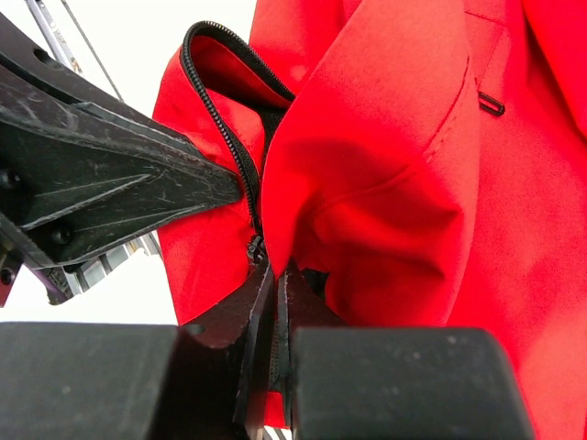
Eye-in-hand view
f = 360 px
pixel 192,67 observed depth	14.1 centimetres
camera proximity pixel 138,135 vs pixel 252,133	pixel 138,135
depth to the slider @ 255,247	15.1 centimetres
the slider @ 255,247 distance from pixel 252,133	4.9 centimetres
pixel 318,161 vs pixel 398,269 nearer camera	pixel 318,161
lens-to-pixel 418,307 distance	14.3 centimetres
